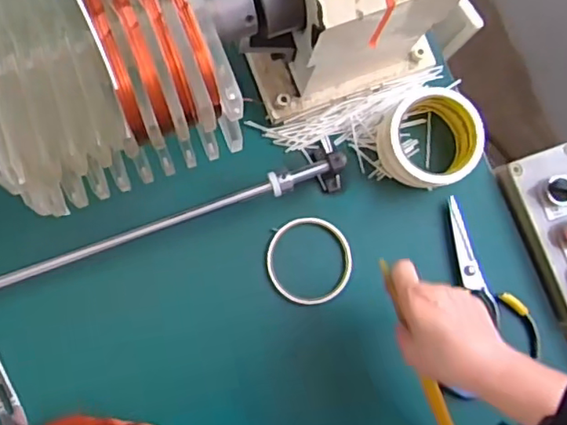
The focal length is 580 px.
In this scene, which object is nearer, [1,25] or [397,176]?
[1,25]

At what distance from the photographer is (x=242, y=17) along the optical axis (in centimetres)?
44.3

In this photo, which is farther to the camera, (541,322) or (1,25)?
(541,322)

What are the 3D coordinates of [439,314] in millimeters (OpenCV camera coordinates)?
(123, 80, 480)

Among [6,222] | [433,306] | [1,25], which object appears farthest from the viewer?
[6,222]

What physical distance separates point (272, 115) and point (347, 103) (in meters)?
0.080

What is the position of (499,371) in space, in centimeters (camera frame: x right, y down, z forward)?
(16.0, 11.8, 45.8)

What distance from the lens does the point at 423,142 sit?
64.2 cm

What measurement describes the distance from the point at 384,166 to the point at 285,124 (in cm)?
11.3

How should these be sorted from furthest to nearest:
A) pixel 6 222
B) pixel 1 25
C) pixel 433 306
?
pixel 6 222
pixel 433 306
pixel 1 25

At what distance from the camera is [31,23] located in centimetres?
39.9

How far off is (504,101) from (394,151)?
1013 millimetres

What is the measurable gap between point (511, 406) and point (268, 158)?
31.9cm

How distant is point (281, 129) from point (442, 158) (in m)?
0.175

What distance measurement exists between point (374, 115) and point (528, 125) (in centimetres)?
98.9

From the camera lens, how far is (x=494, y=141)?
5.182 feet

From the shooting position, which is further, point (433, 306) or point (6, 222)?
point (6, 222)

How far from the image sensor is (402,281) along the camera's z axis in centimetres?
50.6

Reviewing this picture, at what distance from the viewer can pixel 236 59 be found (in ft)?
2.053

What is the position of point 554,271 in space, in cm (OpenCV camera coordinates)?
(27.9, 6.1, 63.6)

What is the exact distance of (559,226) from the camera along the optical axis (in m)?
0.629

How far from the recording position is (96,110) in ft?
1.233

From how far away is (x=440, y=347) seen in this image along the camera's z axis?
47.8 cm
